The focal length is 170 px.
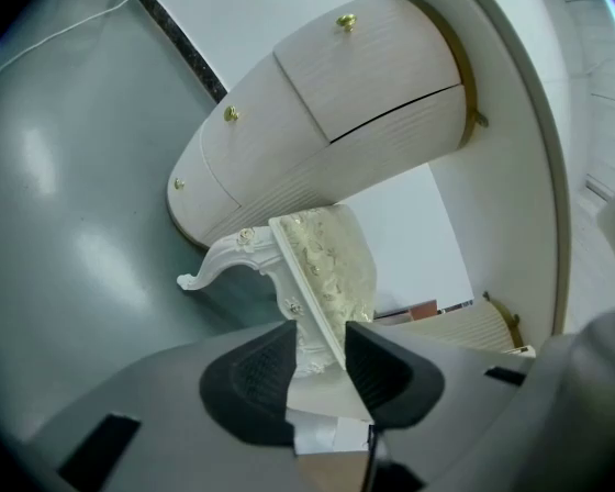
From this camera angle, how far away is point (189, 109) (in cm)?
50.8

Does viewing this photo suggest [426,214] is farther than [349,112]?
Yes

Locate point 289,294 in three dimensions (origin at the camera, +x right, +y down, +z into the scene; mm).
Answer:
(-25, 68, 225)

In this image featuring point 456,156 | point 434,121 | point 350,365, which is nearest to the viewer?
point 350,365

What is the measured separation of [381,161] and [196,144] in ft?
1.289

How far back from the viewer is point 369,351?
70mm

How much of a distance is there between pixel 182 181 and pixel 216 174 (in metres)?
0.132

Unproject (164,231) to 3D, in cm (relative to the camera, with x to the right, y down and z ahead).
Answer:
(-41.0, -4.0, 39.5)

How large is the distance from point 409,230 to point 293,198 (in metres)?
1.351

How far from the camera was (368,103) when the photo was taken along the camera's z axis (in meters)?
0.179

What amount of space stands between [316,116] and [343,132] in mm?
46

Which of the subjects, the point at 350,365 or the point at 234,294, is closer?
the point at 350,365

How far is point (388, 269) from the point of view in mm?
1598

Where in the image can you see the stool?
[326, 263]

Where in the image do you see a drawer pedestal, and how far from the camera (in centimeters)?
[316,118], 20.8 centimeters

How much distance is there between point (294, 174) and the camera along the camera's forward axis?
0.922 ft

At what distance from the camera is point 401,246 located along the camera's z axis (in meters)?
1.439

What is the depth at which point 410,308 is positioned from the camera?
1503 millimetres

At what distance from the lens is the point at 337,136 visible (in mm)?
223
